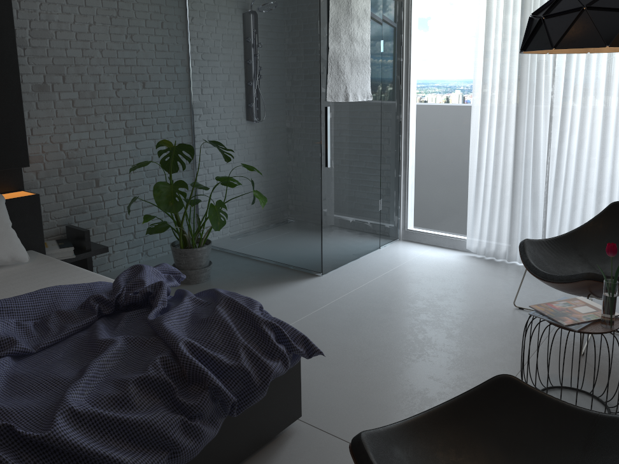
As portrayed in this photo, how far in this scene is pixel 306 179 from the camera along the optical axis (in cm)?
419

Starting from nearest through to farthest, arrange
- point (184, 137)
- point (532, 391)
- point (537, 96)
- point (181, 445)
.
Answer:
point (181, 445)
point (532, 391)
point (537, 96)
point (184, 137)

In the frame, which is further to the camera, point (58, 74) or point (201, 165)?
point (201, 165)

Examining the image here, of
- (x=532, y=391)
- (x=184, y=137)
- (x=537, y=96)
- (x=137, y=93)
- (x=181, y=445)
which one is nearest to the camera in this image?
(x=181, y=445)

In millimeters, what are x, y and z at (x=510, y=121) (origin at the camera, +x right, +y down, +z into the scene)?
(1551, -849, 4282)

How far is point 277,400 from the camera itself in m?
2.36

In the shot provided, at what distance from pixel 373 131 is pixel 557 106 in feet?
4.57

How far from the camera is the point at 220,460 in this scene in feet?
7.01

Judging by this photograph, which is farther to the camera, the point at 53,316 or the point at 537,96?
the point at 537,96

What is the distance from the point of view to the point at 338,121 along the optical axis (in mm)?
4159

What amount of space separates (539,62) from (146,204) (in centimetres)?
324

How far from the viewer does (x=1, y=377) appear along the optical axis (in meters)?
1.91

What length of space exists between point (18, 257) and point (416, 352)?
7.57 feet

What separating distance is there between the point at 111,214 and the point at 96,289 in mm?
1961

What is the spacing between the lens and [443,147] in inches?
189

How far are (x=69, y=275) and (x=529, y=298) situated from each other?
289 centimetres

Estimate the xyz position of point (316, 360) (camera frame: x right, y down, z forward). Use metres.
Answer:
(0.04, 0.68, 3.06)

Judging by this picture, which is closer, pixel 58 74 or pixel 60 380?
pixel 60 380

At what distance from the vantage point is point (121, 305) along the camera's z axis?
2350 mm

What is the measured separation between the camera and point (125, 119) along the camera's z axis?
4322 mm

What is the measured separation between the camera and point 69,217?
13.5ft

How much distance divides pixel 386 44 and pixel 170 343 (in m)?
3.42

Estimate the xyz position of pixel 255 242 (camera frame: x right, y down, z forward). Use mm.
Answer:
(-451, 82, 4681)
